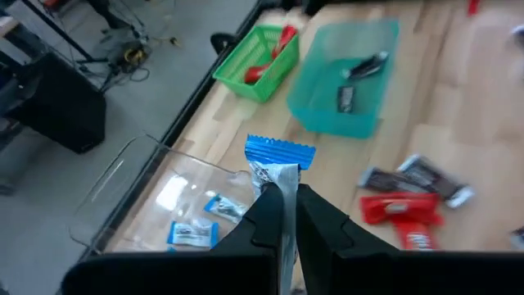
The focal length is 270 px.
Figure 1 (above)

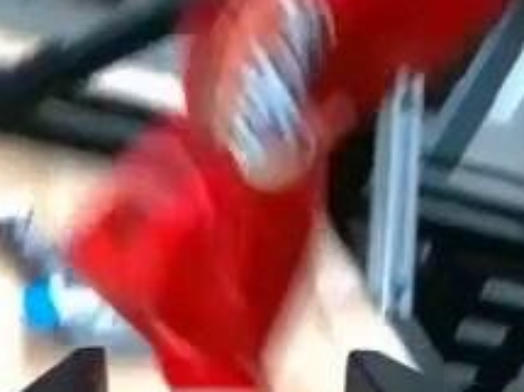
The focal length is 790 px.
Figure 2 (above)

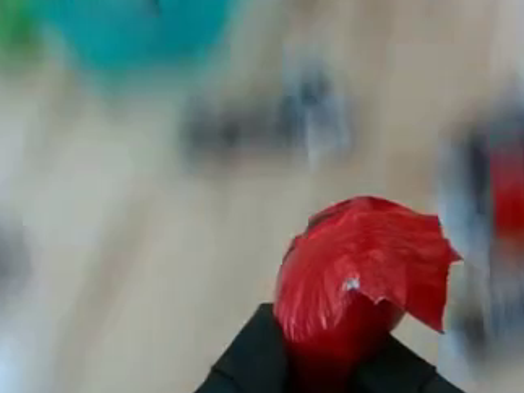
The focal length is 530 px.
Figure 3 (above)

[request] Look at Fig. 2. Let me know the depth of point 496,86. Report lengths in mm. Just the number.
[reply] 2294
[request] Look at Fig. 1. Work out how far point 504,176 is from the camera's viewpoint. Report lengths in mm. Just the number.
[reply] 291
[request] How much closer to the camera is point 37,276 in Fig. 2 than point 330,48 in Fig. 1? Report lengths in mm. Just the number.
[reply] 126
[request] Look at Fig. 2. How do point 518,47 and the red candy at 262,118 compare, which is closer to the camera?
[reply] red candy at 262,118
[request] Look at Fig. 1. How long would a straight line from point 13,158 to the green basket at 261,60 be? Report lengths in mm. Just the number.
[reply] 3055
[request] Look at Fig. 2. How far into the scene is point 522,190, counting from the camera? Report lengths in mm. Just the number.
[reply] 709
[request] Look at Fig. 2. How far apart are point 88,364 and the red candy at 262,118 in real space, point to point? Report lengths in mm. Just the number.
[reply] 38
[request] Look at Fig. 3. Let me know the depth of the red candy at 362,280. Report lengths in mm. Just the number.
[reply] 75
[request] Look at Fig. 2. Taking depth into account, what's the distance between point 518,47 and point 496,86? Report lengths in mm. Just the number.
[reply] 114
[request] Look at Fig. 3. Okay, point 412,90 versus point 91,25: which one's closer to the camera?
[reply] point 412,90
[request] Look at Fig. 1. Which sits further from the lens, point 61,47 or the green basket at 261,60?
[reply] point 61,47
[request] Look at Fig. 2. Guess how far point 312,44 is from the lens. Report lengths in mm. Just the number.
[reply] 100
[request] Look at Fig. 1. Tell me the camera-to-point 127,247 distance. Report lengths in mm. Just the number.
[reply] 432
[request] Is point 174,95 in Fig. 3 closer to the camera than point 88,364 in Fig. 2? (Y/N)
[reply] N
